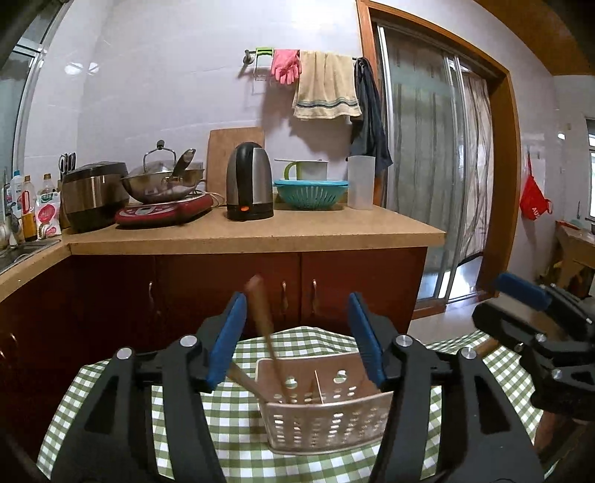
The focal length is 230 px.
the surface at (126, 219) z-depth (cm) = 56.3
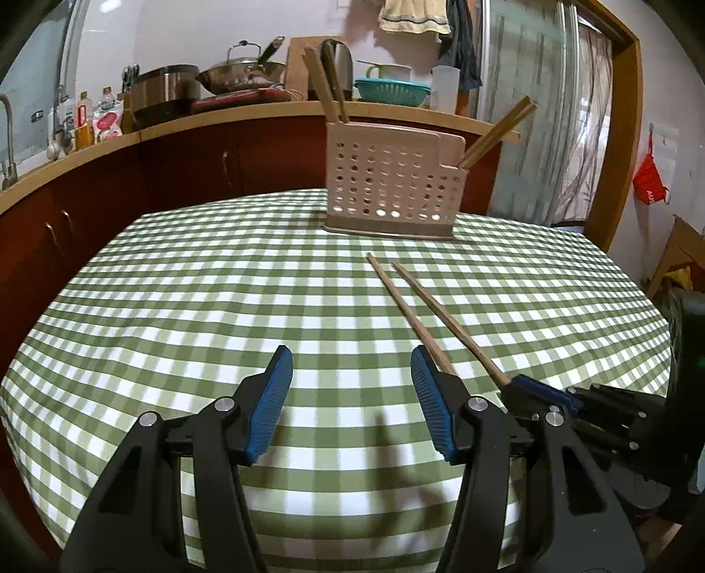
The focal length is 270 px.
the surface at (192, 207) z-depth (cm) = 45.6
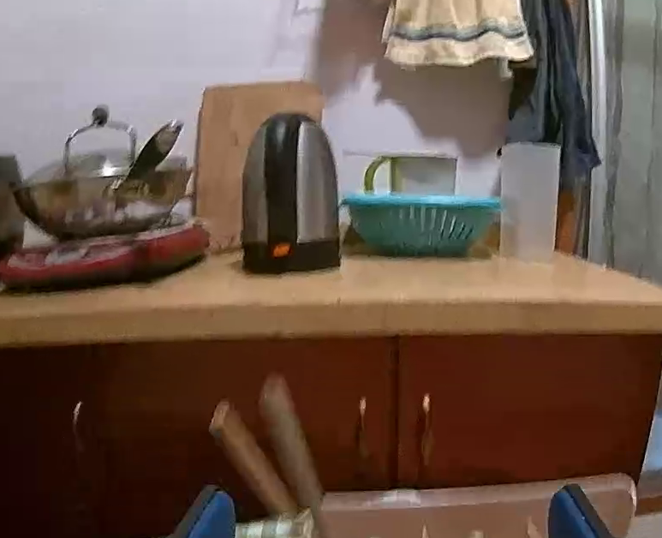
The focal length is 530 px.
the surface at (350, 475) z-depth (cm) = 61.7
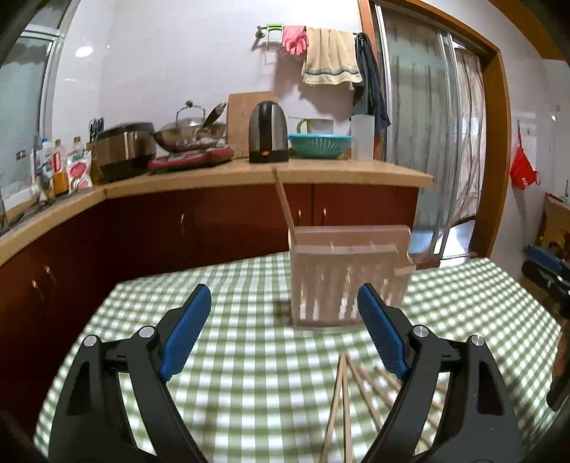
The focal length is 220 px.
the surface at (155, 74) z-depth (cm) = 88.3
